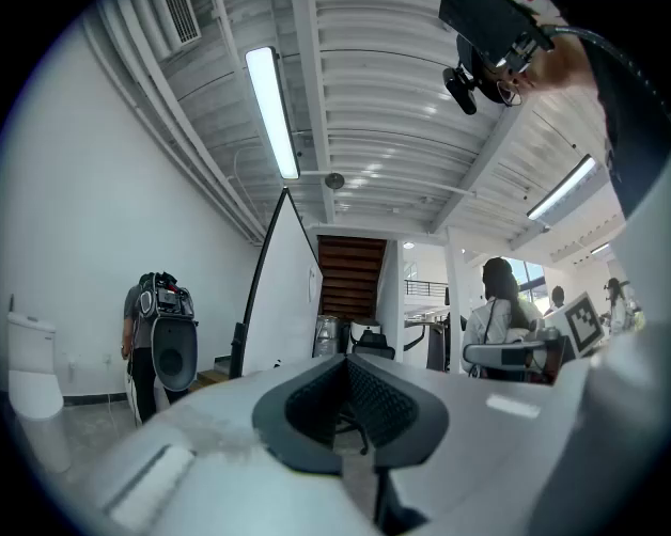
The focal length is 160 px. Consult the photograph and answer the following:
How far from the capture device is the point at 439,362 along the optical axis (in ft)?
6.372

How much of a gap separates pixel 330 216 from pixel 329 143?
1.022 meters

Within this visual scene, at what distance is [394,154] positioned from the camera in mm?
1469

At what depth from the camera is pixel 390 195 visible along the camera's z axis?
203.9cm

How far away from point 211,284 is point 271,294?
2.281 m

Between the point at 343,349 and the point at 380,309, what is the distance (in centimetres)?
110.1

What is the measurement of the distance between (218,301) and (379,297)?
3.061 metres

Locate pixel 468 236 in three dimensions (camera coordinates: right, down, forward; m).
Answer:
(2.265, -0.551, 2.259)

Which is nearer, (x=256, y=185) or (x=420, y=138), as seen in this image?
(x=420, y=138)

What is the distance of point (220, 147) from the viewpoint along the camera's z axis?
4.902 feet

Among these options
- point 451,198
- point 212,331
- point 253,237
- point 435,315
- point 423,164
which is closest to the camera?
point 423,164

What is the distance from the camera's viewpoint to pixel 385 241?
280.1 cm

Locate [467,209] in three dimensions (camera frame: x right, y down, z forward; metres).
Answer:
(1.938, -0.872, 1.904)

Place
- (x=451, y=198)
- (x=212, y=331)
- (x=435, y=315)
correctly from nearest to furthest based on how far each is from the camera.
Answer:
(x=451, y=198), (x=212, y=331), (x=435, y=315)

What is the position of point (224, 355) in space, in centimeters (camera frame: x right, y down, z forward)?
(-193.2, 150.6, 228.8)

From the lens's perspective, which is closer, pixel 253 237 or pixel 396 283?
pixel 396 283

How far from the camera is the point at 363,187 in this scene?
77.88 inches

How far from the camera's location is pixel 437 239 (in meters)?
2.314

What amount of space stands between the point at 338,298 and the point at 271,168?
284.3 centimetres

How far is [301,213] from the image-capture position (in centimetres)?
260.8

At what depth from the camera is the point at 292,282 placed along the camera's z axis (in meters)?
0.844

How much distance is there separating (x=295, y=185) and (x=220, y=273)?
1854 millimetres

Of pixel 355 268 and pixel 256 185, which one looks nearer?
pixel 256 185
